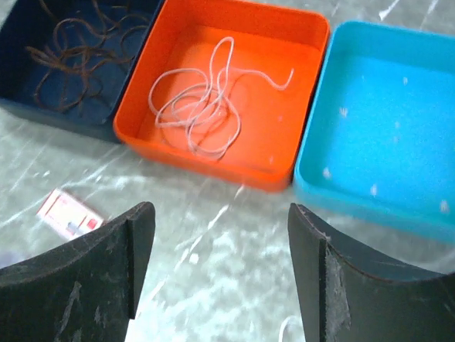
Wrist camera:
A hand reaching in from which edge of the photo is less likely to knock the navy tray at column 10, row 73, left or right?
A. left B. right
B. right

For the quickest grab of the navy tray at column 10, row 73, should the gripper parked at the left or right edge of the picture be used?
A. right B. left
B. left

